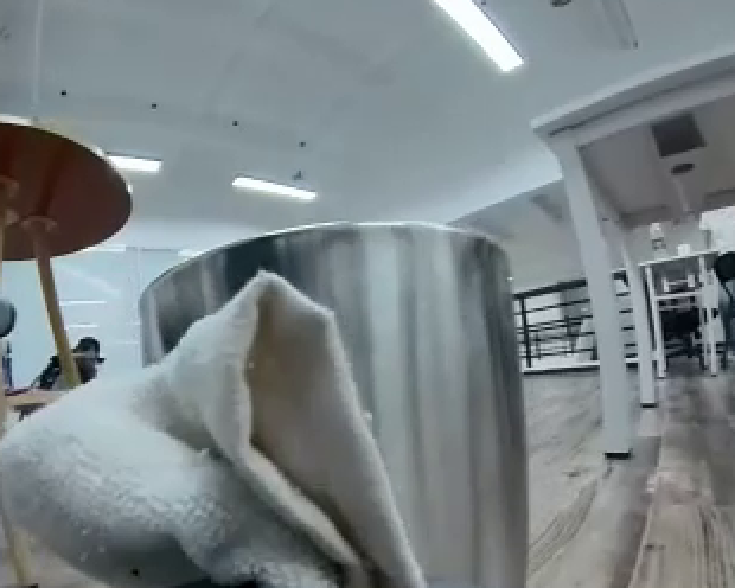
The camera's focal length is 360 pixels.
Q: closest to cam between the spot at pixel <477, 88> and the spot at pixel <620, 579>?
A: Should be the spot at pixel <620, 579>.
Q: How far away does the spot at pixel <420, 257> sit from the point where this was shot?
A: It's about 14 centimeters away.
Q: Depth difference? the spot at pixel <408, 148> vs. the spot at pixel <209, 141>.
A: By about 86 centimeters.
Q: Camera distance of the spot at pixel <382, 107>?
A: Maybe 477 centimeters.
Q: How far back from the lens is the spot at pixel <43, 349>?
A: 322 centimeters from the camera.
